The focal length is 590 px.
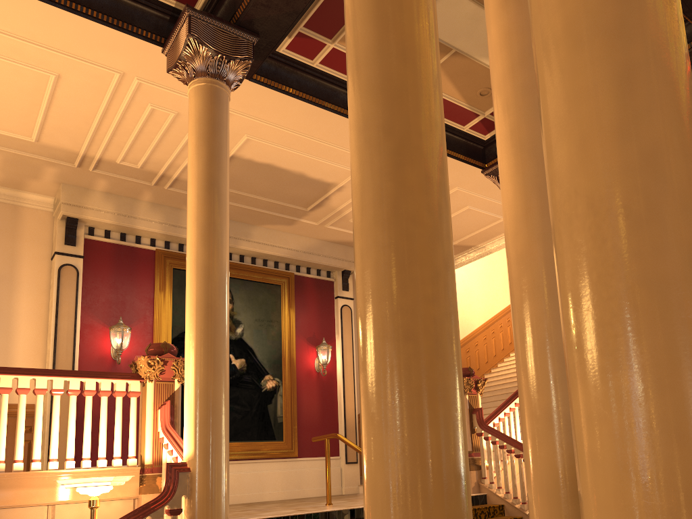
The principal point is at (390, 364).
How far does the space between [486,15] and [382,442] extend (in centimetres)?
221

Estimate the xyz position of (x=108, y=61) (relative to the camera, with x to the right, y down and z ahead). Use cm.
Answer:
(-302, -317, 616)

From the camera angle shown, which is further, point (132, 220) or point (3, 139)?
point (132, 220)

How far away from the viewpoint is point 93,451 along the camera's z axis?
8534 millimetres

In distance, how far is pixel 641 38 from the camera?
1.29 m

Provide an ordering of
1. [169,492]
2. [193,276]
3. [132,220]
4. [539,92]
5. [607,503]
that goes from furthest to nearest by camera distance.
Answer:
[132,220] → [193,276] → [169,492] → [539,92] → [607,503]

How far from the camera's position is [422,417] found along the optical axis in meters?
1.80

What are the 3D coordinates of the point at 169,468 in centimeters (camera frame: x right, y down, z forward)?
(-170, 80, 450)

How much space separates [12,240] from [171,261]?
2214mm

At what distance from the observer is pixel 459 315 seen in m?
14.1

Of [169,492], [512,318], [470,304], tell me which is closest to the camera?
[512,318]

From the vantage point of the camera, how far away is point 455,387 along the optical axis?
1876 mm

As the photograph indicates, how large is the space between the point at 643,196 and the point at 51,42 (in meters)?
6.72

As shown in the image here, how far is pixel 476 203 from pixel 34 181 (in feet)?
22.3

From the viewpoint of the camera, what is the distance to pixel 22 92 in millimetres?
6547

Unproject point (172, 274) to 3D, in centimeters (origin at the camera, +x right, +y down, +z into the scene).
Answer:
(-364, -148, 968)

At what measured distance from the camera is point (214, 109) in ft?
16.8

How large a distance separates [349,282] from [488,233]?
2902 millimetres

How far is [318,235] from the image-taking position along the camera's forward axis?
36.0 ft

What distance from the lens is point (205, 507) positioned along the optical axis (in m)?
4.50

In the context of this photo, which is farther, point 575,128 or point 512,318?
point 512,318

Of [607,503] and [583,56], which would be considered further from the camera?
[583,56]

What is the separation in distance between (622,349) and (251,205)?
9.23 metres
